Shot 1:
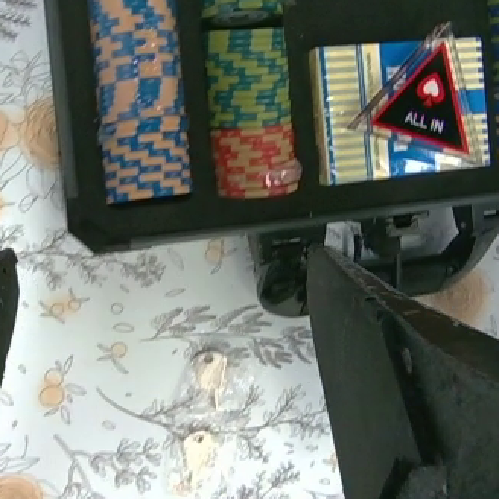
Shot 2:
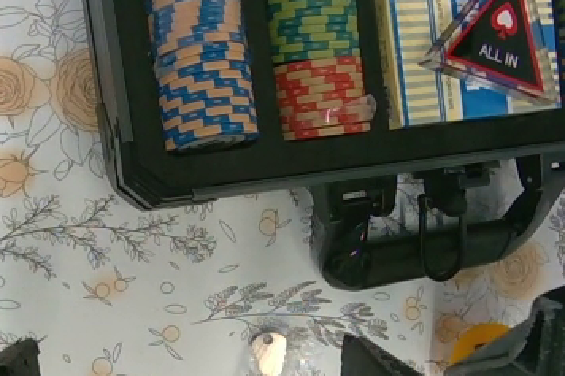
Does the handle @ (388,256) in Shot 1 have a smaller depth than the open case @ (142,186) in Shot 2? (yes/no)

No.

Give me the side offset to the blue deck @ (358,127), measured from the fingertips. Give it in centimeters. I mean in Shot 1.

9.2cm to the right.

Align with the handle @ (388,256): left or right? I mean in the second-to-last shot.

Right.

